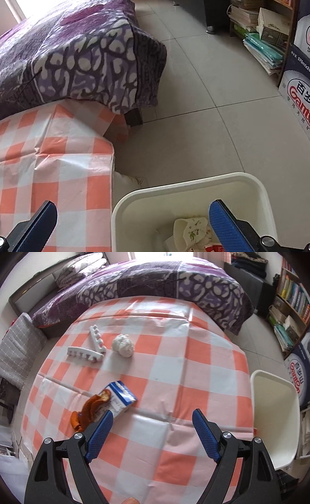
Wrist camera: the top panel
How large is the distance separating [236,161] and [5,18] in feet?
9.63

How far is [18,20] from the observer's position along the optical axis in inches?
68.14

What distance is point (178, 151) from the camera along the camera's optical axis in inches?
23.08

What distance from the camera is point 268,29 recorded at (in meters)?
0.57

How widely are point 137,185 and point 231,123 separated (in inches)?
15.20

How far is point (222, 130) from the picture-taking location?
0.61 m

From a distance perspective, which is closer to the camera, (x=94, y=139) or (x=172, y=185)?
(x=172, y=185)

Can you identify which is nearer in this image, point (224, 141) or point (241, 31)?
point (224, 141)

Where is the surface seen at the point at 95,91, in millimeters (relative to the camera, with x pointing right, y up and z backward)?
(-148, 90, -453)

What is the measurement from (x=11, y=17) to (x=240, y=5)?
2.62 meters

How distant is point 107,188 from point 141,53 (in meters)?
0.34

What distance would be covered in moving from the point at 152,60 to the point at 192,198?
368mm

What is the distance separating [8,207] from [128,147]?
16.62 inches

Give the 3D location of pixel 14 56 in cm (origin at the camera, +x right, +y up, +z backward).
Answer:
(-49.0, 27.1, -50.5)

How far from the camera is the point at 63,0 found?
3.778 feet

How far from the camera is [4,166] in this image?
31.4 cm

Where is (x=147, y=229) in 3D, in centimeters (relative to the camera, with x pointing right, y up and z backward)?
(-1.2, -21.9, -35.7)

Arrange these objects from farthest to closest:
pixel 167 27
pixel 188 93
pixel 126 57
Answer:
1. pixel 167 27
2. pixel 188 93
3. pixel 126 57

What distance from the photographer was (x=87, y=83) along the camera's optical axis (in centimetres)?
44.3

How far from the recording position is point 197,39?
3.310 feet

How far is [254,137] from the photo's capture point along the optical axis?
0.57m

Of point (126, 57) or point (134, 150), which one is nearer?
point (126, 57)

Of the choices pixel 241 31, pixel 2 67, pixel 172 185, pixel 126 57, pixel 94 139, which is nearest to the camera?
pixel 172 185
